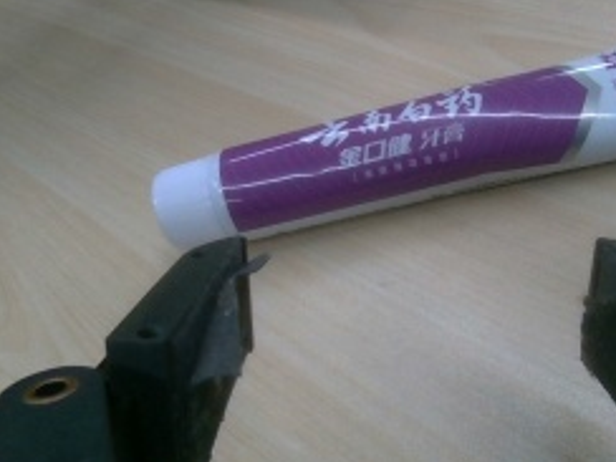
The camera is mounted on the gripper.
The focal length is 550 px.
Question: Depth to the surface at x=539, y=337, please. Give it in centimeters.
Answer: 13.8 centimeters.

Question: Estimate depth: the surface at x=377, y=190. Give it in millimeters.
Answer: 163 millimeters.

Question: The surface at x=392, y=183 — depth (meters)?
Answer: 0.161 meters.

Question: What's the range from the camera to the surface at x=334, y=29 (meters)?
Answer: 0.252 meters.

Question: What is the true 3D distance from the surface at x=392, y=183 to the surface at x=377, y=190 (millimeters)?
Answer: 5 millimeters.

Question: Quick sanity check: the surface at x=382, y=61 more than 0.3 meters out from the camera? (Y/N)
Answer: N.

